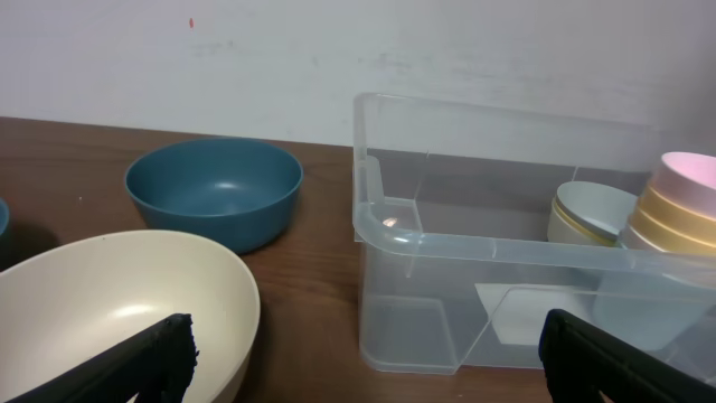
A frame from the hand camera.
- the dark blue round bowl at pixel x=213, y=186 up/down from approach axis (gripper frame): down 10.3 centimeters
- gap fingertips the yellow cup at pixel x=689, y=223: 26.1 centimeters
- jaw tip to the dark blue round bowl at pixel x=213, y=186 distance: 38.8 centimeters
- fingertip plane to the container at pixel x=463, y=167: 35.9 centimeters
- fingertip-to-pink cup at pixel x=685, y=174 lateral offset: right 21.6 centimeters
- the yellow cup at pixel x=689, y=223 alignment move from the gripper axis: right 21.8 centimeters, then down 4.5 centimeters
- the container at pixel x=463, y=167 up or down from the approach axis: down
